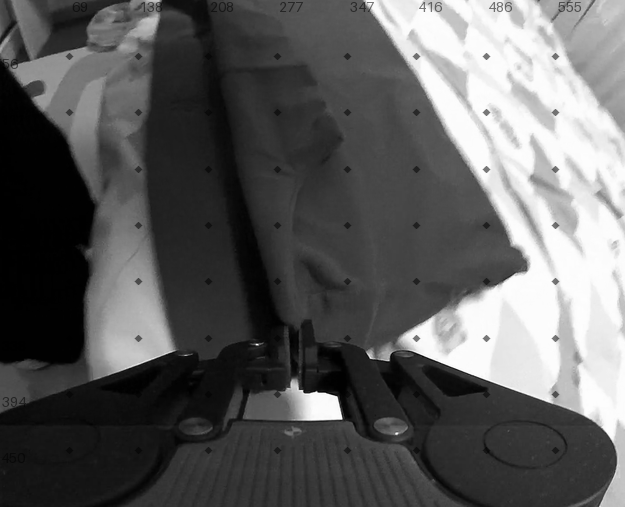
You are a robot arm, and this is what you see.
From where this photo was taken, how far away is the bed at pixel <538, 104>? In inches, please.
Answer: 20.5 in
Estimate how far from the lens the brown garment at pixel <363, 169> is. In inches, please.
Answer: 9.6 in
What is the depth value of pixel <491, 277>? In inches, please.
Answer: 10.4 in
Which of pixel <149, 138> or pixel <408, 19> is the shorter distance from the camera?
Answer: Pixel <149, 138>
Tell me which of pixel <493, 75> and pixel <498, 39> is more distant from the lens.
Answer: Pixel <498, 39>
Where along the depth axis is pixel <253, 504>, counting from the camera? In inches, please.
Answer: 1.5 in
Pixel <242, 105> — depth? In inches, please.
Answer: 8.4 in
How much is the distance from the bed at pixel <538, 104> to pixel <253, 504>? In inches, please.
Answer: 30.2 in
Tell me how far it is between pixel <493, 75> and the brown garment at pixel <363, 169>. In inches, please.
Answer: 20.0 in
